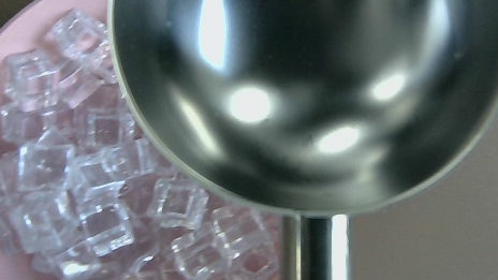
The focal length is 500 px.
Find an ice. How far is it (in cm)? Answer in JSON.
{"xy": [178, 206], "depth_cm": 27.1}
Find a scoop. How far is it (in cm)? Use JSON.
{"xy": [312, 24], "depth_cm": 13.4}
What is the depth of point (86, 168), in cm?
26.6
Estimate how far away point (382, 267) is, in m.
0.32
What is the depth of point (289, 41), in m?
0.14
